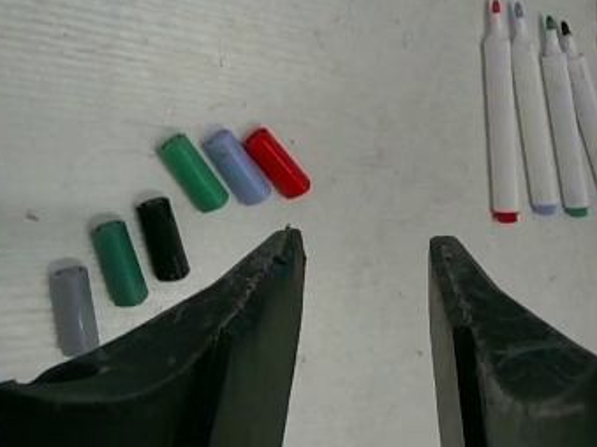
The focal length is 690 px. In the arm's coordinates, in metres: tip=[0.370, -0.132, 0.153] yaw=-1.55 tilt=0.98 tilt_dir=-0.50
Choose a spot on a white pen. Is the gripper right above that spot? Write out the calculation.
White pen: at (587, 104)
Spot straight below the gripper: (159, 192)
Error right in the picture ≈ 0.229 m
Error up in the picture ≈ 0.034 m
Picture right, in the arm's axes = (cos(yaw), sin(yaw)) = (cos(-1.55), sin(-1.55)) = (0.021, -1.000)
Picture up, in the arm's axes = (-sin(yaw), cos(yaw)) = (1.000, 0.021)
Move = error right * picture right + error up * picture up = 0.229 * (0.021, -1.000) + 0.034 * (1.000, 0.021) = (0.039, -0.228) m
Target = tip + move = (0.370, -0.132) + (0.039, -0.228) = (0.409, -0.360) m
Length of the move = sqrt(0.039^2 + (-0.228)^2) = 0.231 m
Lined up (within 0.02 m)? 0.231 >= 0.02, so no
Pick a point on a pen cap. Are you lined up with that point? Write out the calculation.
Pen cap: at (263, 146)
Spot straight below the gripper: (159, 192)
Error right in the picture ≈ 0.038 m
Error up in the picture ≈ 0.016 m
Picture right, in the arm's axes = (cos(yaw), sin(yaw)) = (cos(-1.55), sin(-1.55)) = (0.021, -1.000)
Picture up, in the arm's axes = (-sin(yaw), cos(yaw)) = (1.000, 0.021)
Move = error right * picture right + error up * picture up = 0.038 * (0.021, -1.000) + 0.016 * (1.000, 0.021) = (0.017, -0.038) m
Target = tip + move = (0.370, -0.132) + (0.017, -0.038) = (0.387, -0.170) m
Length of the move = sqrt(0.017^2 + (-0.038)^2) = 0.042 m
Lined up (within 0.02 m)? 0.042 >= 0.02, so no
